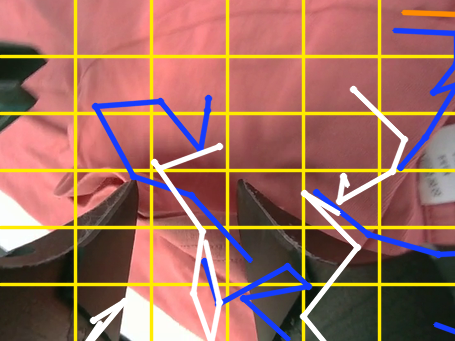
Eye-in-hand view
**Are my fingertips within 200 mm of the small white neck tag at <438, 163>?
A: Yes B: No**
A: Yes

